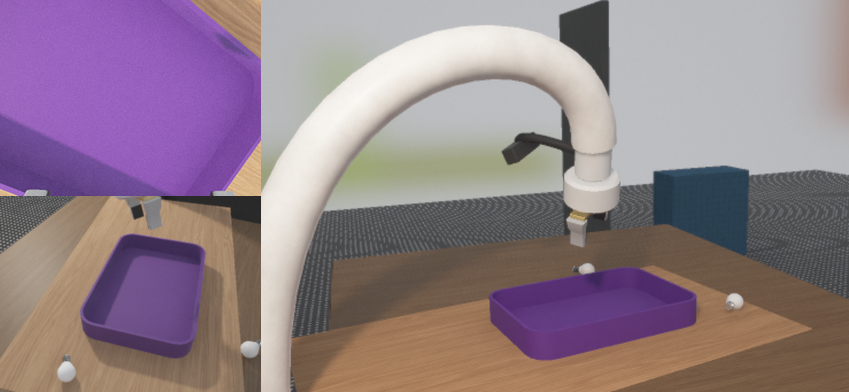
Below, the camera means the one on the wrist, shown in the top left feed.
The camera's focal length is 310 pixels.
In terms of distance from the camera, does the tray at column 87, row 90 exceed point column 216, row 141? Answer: No
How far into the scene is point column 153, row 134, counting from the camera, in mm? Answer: 296 mm
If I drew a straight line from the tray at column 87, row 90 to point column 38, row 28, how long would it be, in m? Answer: 0.065 m
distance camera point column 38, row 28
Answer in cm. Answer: 23.8 cm
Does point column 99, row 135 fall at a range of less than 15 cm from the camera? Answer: No
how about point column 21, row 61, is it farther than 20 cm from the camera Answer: Yes
